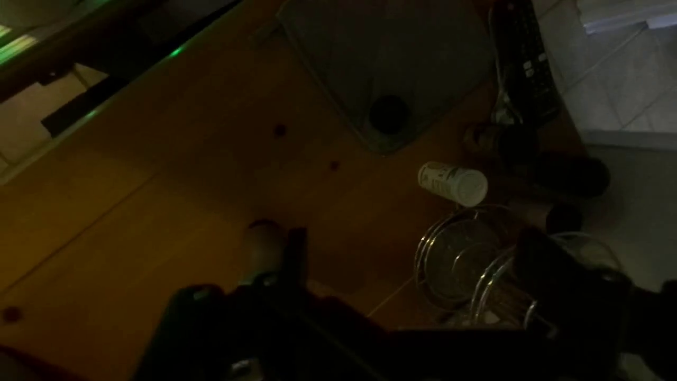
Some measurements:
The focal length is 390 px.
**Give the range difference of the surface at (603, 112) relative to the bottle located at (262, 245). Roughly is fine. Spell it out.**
one hundred thirty-four centimetres

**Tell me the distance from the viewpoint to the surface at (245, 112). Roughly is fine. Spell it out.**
forty-three centimetres

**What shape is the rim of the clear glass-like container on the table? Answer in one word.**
Round

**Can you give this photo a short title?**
Dim wooden table with clutter

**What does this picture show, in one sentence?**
A dimly lit wooden table seen from above holds a grey cloth or mat, a remote control, a small white container and some clear round containers, with dark gripper parts along the bottom.

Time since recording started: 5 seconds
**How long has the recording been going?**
5 seconds

